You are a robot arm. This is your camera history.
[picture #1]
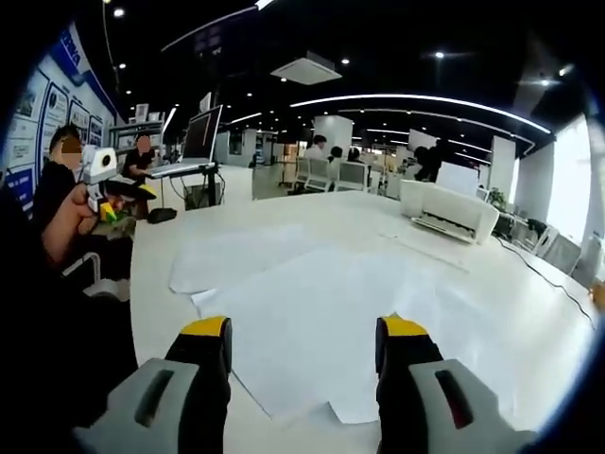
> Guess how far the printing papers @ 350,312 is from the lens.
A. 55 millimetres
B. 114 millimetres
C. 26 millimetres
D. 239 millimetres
D
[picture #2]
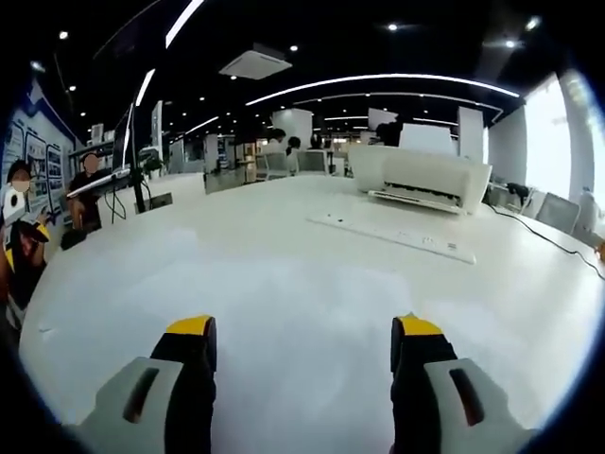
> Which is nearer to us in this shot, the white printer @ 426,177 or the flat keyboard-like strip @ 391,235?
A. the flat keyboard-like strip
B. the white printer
A
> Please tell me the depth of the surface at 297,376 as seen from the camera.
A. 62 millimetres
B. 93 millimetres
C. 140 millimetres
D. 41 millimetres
B
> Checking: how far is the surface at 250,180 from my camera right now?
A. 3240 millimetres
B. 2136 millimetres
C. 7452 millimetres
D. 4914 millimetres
D
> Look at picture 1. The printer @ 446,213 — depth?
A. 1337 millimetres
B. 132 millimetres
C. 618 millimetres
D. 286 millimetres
C
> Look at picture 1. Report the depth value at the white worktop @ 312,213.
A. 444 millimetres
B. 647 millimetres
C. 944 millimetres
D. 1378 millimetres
B
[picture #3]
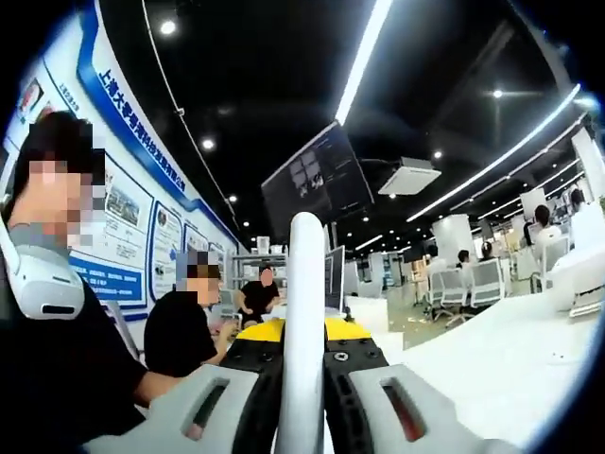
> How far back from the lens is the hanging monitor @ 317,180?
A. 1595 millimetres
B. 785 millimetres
B
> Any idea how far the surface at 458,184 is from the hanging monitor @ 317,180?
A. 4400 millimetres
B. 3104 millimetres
A
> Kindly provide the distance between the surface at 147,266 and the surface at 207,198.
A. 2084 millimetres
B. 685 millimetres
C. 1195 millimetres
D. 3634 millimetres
A
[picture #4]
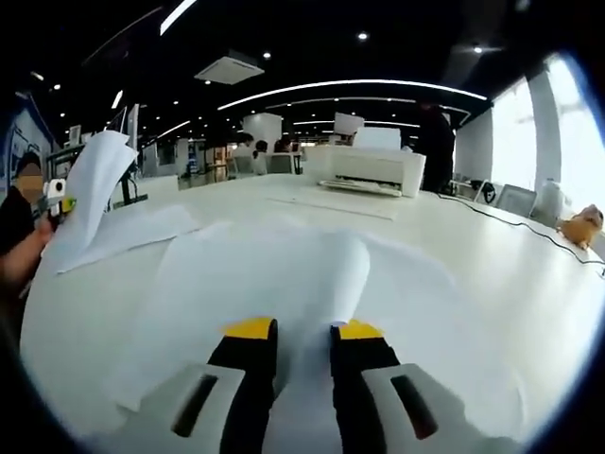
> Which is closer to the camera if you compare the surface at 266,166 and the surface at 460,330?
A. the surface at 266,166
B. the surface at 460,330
B
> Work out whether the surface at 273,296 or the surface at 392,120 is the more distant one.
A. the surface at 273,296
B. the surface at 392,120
B
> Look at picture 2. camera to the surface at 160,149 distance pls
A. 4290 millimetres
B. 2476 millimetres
B
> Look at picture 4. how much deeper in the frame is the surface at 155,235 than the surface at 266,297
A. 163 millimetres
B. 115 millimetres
B
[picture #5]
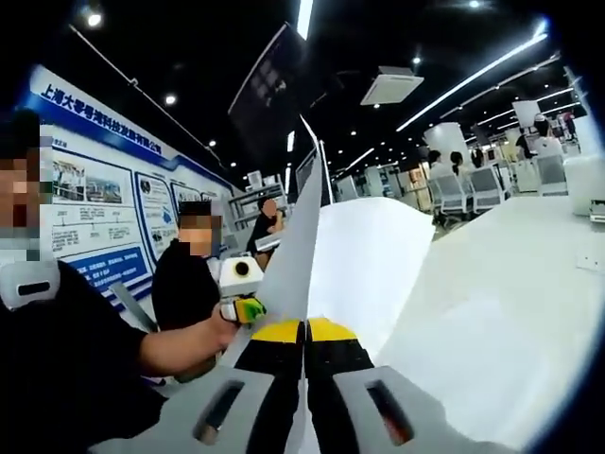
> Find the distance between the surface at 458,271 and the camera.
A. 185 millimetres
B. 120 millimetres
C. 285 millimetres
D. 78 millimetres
C
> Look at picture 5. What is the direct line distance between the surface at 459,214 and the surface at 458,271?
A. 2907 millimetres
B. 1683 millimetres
A
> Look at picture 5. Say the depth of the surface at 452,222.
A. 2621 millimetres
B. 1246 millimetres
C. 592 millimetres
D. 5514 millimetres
A
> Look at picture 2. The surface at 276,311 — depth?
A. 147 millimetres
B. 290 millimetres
A
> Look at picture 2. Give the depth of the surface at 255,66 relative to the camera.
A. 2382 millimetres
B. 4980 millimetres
A
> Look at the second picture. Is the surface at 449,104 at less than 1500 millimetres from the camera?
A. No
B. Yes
A
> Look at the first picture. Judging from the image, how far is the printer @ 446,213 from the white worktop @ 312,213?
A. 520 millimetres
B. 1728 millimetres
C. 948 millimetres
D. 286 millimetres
A
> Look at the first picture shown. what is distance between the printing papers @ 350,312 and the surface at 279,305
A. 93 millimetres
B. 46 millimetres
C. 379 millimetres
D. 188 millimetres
A
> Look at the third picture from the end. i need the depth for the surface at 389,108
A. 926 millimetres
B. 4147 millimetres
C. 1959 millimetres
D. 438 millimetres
C
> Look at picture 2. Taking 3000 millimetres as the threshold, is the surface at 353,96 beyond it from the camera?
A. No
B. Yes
B
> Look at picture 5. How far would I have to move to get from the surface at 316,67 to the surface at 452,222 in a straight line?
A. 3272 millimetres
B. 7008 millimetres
A
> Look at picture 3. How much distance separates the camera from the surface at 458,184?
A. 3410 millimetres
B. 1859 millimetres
A
